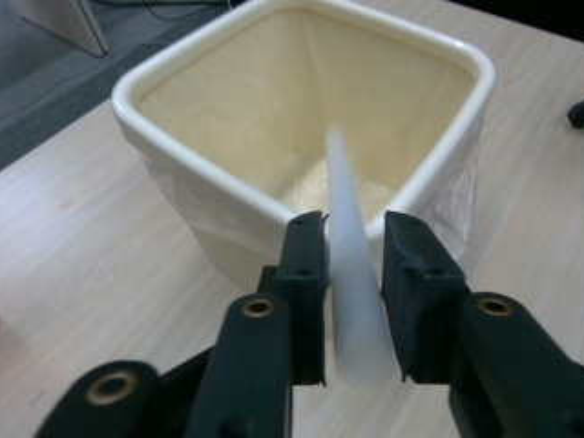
- Depth reading at the point at column 502, row 143? No need to be exact. Reply in plain English.
- The point at column 502, row 143 is at a depth of 15 in.
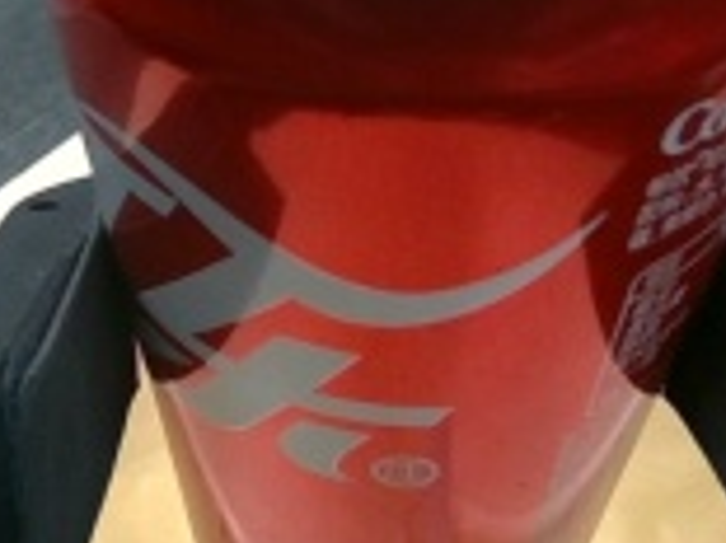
- Depth reading at the point at column 494, row 273? No need to be exact. Reply in plain English.
- The point at column 494, row 273 is at a depth of 3 in.
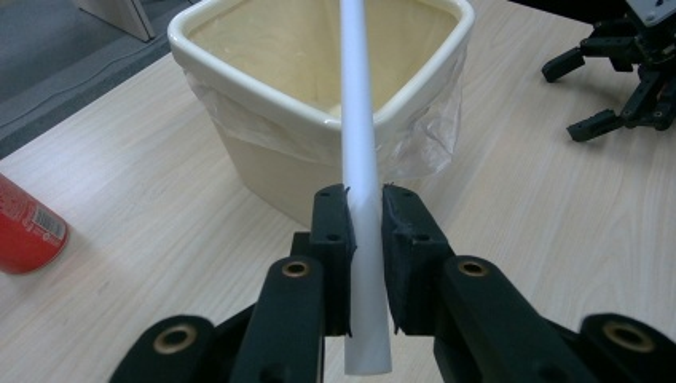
- Depth reading at the white tube located at column 361, row 150? No need to be exact. Reply in plain English.
- The white tube located at column 361, row 150 is at a depth of 5 in.
